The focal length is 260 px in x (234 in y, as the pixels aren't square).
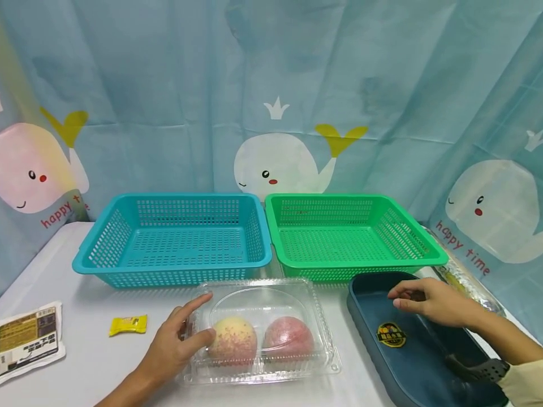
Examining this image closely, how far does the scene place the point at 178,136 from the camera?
57.2 centimetres

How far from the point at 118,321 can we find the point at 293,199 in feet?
1.558

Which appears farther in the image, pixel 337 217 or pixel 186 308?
pixel 337 217

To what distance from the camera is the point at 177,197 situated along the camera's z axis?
2.085ft

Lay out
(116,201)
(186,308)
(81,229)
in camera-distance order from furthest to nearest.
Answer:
1. (81,229)
2. (116,201)
3. (186,308)

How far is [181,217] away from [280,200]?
0.866 ft

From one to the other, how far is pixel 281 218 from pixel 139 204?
367 mm

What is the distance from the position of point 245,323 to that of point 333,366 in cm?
14.1

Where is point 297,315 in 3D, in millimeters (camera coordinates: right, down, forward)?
(48, 234, 499)

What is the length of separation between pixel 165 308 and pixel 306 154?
1.558 feet

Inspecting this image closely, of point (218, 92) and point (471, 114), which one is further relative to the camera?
point (471, 114)

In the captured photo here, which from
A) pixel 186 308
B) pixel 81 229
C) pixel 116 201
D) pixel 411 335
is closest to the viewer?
pixel 186 308

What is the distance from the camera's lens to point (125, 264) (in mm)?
558

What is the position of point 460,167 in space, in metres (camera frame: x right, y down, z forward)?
(0.482, -0.103, 0.703)

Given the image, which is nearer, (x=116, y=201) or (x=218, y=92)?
(x=218, y=92)

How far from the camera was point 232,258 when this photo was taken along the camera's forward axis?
610mm

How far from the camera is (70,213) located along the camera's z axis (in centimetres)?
66.6

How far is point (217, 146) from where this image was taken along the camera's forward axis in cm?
59.0

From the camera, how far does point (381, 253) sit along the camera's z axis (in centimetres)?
67.7

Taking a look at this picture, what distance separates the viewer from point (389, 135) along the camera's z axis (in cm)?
63.3

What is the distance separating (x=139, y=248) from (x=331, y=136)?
0.532m

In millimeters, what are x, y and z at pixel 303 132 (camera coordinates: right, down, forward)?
(71, -178, 598)

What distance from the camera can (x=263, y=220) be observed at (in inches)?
22.99
